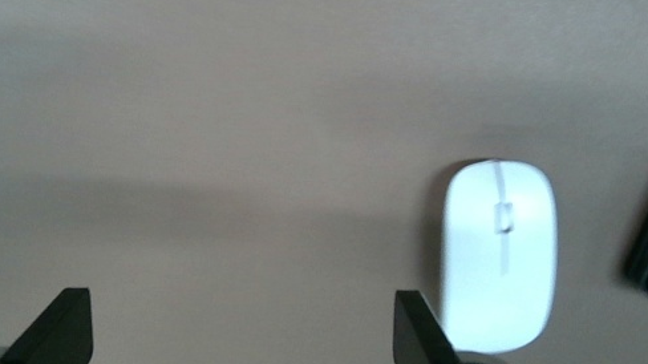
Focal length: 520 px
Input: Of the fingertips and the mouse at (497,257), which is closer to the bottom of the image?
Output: the fingertips
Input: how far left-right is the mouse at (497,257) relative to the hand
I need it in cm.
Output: right: 12.2
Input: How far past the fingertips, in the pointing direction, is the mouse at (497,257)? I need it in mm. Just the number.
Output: 93
